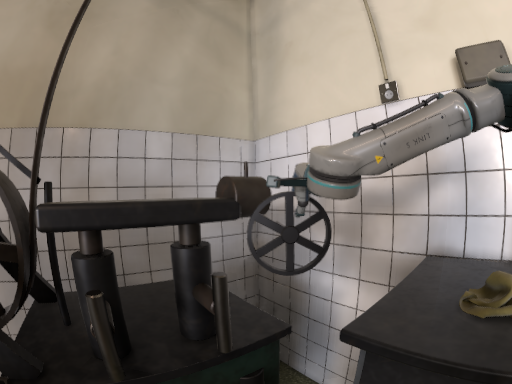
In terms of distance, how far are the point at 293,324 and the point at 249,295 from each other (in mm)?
372

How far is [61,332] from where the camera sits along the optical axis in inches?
18.77

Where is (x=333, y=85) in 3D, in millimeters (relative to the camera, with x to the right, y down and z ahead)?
(377, -518, 1070)

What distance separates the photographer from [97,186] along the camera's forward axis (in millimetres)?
1023

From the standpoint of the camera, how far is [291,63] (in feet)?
4.23

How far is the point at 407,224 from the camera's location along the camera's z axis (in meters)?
0.81

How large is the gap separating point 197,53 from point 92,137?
83.0 cm

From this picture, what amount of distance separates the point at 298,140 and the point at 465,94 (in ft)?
3.43

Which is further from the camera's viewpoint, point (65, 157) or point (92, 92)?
point (92, 92)

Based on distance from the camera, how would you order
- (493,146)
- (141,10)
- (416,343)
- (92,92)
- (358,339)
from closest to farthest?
(416,343)
(358,339)
(493,146)
(92,92)
(141,10)

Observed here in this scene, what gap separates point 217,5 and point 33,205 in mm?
1744

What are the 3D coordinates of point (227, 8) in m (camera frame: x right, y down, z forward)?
(-0.217, -1.395, 1.485)

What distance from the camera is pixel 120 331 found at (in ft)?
1.50

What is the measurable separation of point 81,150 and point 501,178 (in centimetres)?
172.3

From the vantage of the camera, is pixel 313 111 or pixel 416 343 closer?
pixel 416 343

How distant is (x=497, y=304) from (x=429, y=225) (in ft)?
1.67

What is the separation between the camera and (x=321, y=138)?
45.06 inches

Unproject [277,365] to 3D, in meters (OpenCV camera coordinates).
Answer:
(0.069, 0.555, 0.643)

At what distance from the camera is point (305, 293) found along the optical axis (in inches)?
48.70

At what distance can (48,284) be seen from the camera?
654 mm

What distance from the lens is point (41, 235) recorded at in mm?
835

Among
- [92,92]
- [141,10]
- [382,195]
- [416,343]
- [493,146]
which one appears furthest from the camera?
[141,10]
